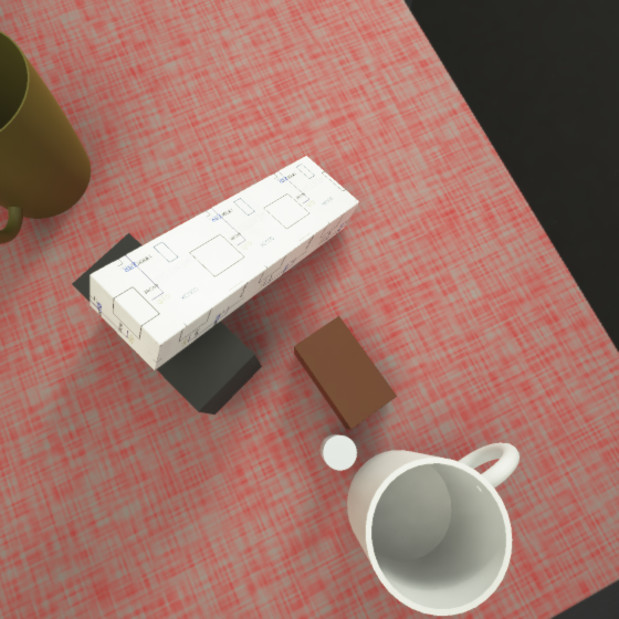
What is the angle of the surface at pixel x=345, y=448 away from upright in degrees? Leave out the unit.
90
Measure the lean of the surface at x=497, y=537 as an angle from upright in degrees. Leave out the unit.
0
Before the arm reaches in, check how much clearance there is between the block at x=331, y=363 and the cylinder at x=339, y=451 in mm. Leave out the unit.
6
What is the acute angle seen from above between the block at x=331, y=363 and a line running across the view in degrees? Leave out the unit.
55
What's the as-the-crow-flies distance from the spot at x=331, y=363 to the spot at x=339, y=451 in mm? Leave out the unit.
61
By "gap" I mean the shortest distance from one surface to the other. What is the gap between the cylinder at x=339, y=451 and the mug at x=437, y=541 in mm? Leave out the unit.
12
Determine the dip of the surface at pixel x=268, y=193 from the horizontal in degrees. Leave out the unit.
28
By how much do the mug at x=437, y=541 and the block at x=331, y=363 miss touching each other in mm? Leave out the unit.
28
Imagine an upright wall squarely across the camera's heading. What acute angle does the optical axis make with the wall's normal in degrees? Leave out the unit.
77
